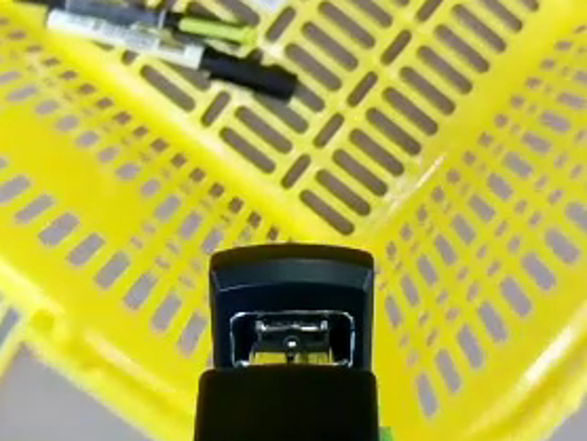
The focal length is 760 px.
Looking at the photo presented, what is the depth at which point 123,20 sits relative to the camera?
1.237 feet

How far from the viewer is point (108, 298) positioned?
25.0 centimetres

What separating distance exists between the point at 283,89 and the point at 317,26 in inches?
1.49

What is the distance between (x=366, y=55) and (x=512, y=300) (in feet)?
0.564

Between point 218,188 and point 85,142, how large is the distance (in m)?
0.080

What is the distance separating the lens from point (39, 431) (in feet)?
1.490

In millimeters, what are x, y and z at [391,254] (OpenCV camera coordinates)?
(48, 17, 374)

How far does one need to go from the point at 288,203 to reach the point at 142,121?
0.286 ft

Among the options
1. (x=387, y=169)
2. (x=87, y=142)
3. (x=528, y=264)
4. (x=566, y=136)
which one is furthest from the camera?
(x=387, y=169)

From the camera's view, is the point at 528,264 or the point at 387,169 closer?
the point at 528,264

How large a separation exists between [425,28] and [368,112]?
0.173 feet

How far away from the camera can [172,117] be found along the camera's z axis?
396mm

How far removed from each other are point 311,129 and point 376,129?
3.4cm

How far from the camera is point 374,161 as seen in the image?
15.60 inches

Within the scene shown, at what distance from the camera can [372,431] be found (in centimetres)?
10.2

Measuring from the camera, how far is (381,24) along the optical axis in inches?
14.99

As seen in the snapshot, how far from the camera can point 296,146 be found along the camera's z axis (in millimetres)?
396

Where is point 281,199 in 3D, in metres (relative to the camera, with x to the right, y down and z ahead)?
(-0.006, -0.011, 0.403)

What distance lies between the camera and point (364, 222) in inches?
15.93

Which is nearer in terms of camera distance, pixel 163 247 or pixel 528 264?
pixel 528 264

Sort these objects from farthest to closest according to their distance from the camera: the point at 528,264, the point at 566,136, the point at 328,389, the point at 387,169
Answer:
1. the point at 387,169
2. the point at 566,136
3. the point at 528,264
4. the point at 328,389

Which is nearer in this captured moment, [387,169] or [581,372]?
[581,372]

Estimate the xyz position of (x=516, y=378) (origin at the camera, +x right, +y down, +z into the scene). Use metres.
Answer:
(0.070, 0.049, 0.229)
